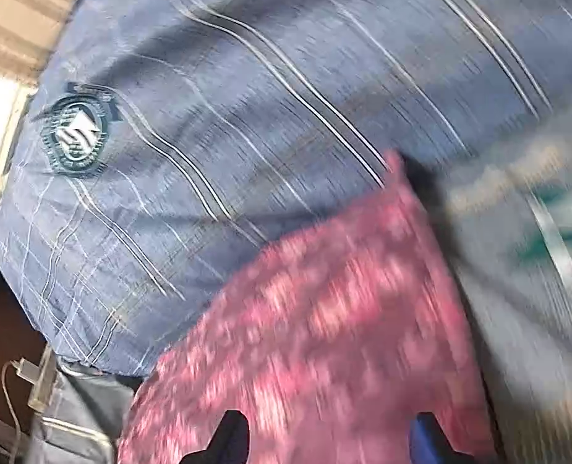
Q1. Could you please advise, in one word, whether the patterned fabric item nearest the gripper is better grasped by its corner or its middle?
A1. Corner

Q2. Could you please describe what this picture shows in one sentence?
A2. A slightly blurry close view shows a pink patterned, pillow-like item in front of a larger blue plaid one with a round badge, with greyish fabric to the right and dark gripper tips at the bottom edge.

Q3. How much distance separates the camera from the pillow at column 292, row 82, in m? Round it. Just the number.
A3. 0.32

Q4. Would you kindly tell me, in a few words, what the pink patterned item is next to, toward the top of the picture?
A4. A blue plaid fabric item

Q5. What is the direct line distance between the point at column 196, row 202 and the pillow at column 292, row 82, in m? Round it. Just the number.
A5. 0.17

